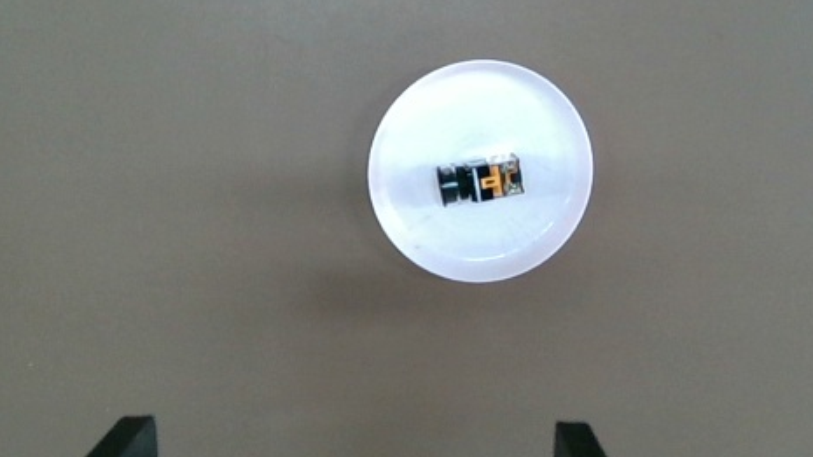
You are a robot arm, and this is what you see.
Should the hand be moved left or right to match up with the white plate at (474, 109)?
Confirmed: right.
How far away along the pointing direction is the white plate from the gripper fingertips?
I'd say 41.1 centimetres.
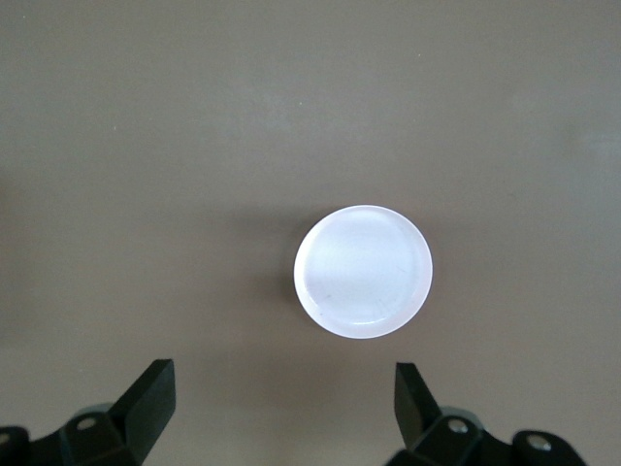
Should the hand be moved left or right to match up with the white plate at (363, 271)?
Confirmed: right.
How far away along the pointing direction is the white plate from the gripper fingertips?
I'd say 35.3 centimetres.
